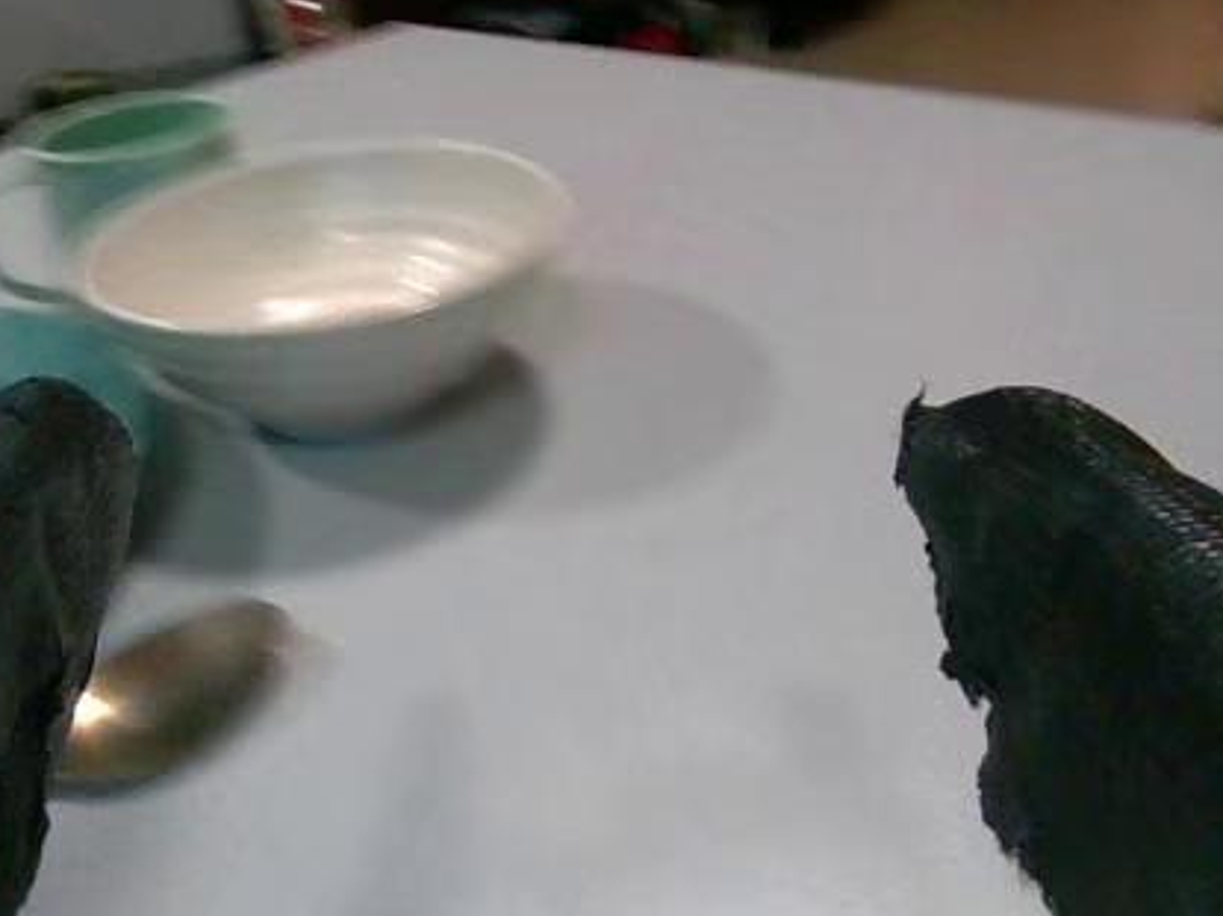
Before I do anything, I need to know how wide the bowl at 310,290 is. In centimetres, please. -> 12.4 centimeters
